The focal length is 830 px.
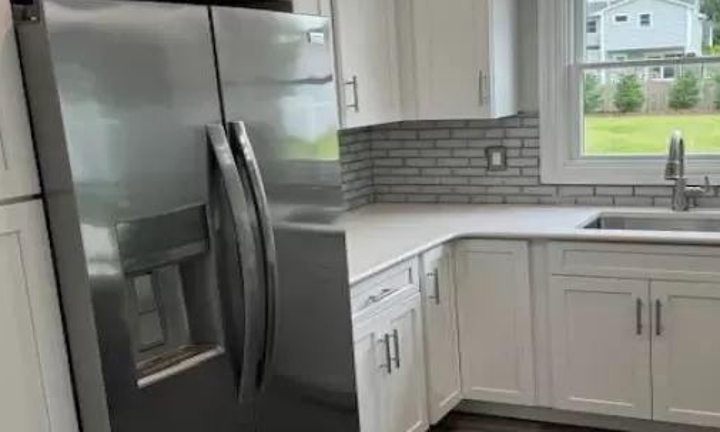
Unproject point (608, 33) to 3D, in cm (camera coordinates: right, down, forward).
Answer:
(114, -84, 375)

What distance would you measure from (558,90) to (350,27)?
1.10 m

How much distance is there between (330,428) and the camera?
2.54 m

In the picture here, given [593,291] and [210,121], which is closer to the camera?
[210,121]

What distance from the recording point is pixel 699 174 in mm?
3602

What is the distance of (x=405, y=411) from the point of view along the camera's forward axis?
3.13 meters

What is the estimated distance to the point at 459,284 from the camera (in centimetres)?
348

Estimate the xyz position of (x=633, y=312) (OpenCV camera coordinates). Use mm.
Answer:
(1074, 380, 3195)

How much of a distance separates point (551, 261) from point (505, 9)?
3.91ft

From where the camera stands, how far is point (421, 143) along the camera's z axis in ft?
13.7

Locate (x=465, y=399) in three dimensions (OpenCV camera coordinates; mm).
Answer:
(470, 819, 3649)

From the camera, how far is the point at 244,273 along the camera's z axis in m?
2.12

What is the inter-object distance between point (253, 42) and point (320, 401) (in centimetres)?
107

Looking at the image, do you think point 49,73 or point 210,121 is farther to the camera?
point 210,121

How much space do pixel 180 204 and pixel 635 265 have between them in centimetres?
192

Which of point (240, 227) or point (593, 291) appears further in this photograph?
point (593, 291)

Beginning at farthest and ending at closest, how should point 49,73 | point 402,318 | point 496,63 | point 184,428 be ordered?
point 496,63 > point 402,318 > point 184,428 > point 49,73

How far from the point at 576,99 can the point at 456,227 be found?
904mm

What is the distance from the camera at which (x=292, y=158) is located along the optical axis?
2.34 meters

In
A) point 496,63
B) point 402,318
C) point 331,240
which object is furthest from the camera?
point 496,63

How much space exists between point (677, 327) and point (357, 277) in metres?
1.33

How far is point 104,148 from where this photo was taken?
5.89ft

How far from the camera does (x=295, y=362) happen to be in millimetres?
2376
